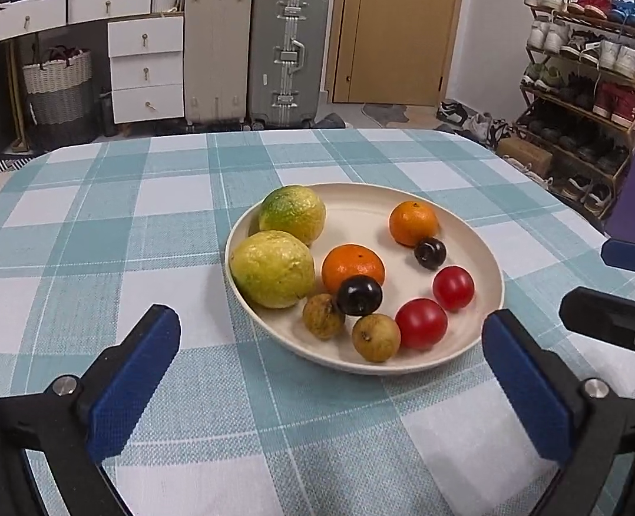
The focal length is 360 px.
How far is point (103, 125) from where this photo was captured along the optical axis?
1807mm

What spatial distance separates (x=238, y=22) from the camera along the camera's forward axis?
156.2 cm

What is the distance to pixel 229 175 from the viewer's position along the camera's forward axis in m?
0.460

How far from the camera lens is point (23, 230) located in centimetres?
32.2

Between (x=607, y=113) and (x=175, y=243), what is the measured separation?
2021 millimetres

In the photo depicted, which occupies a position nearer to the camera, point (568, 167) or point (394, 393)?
point (394, 393)

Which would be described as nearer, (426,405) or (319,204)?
(426,405)

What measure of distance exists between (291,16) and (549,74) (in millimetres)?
1515

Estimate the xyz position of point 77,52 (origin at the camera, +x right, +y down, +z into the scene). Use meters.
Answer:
(-1.358, -1.066, 1.432)

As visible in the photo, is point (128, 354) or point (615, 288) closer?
point (128, 354)

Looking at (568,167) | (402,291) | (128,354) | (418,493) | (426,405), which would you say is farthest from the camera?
(568,167)

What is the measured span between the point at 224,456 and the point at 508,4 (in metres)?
2.934

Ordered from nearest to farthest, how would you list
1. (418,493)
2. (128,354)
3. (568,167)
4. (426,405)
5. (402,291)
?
(128,354)
(418,493)
(426,405)
(402,291)
(568,167)

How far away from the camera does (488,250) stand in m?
0.321

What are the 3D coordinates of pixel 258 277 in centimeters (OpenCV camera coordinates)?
(-4.1, 1.4, 25.1)

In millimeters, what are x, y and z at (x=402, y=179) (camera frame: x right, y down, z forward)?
(120, -109, 493)

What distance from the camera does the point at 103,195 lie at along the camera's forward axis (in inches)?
15.52

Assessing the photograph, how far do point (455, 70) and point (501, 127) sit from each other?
2.902 feet

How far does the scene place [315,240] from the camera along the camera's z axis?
35.8cm

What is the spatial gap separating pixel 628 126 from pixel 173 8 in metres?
2.456

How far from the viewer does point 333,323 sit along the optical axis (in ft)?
0.842

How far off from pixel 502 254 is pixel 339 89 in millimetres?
2433

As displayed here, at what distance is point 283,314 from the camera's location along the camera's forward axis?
0.278m
